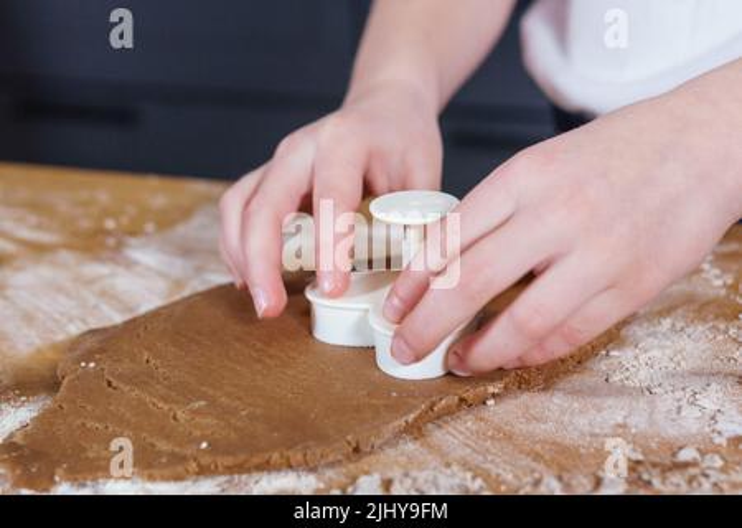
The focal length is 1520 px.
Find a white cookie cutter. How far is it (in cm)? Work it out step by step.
Pixel: (375, 287)
Endpoints: (376, 363), (414, 192)
Size in pixels = √((414 − 376)² + (363 − 192)²) = 175 px
Real size ≈ 6.8 cm
Distance from the camera = focal length × real size / size in pixels = 1520 × 6.8 / 175 = 59.1 cm
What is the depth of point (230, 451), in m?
0.532
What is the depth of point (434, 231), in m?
0.549
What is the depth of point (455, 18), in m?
0.741
